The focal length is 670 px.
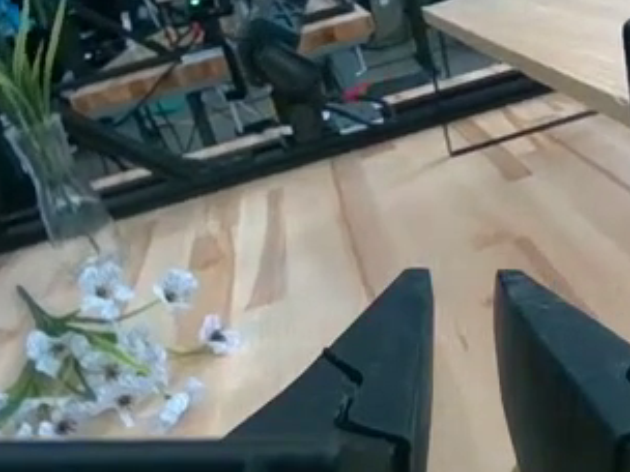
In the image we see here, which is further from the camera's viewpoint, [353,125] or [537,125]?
[353,125]

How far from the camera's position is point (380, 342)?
7.9 cm

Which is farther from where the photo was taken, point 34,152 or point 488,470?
point 34,152

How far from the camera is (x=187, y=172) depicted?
0.774m

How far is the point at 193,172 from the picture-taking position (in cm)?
77.3

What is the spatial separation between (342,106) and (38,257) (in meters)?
0.359

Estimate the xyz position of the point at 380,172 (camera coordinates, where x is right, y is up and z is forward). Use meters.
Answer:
(0.067, 0.064, 0.674)

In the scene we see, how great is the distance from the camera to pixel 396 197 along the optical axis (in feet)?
2.003

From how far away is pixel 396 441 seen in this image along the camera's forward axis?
0.061 metres

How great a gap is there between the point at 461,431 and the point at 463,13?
33.2 cm

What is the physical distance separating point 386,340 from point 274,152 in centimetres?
70.2

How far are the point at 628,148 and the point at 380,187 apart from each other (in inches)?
9.06

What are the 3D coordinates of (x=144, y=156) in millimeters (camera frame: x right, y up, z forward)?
(-181, 87, 757)

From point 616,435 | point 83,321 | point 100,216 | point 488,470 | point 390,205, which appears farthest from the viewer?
point 100,216

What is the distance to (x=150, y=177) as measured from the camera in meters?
0.786

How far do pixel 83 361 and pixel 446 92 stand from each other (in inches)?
20.38

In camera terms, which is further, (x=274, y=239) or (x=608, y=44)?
(x=274, y=239)

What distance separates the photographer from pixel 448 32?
1.685ft

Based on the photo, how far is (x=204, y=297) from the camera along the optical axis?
1.802 ft

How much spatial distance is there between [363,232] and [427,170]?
0.121 m

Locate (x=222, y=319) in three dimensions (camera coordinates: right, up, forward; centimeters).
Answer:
(-6.4, -6.0, 50.9)

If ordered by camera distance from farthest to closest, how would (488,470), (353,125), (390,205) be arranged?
(353,125) → (390,205) → (488,470)

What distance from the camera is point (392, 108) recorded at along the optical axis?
2.552 feet
